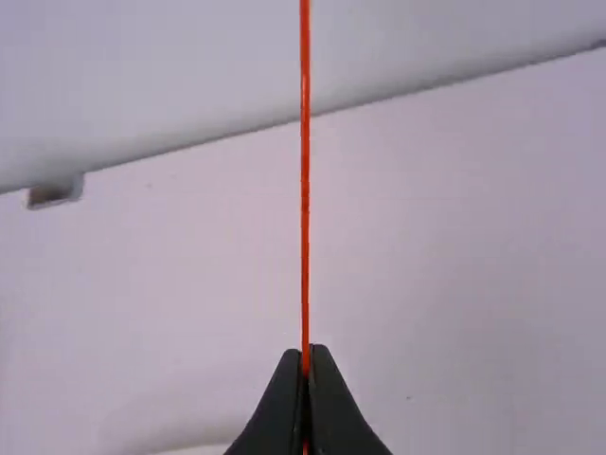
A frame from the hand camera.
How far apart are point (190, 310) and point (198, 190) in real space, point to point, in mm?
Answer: 121 mm.
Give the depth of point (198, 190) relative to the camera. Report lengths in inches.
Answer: 14.6 in.
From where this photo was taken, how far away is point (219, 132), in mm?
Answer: 396 mm.
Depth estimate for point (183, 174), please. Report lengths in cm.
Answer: 38.2 cm.
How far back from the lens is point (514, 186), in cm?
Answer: 30.4 cm.
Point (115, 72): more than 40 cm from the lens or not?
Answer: No.
